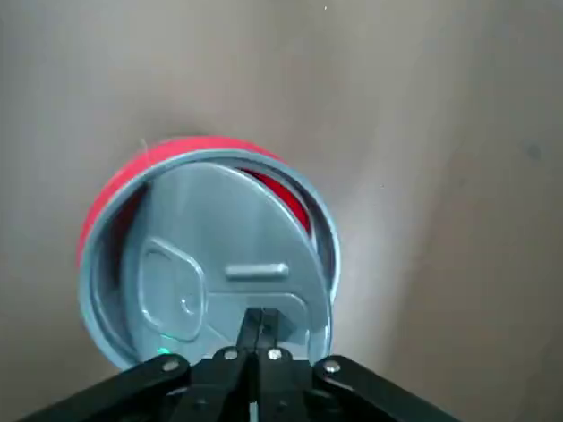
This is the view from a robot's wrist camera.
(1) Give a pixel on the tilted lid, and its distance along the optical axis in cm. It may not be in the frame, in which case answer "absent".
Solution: (214, 264), 18.7 cm
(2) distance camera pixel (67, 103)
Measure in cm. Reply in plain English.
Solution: The depth of pixel (67, 103) is 34.5 cm.
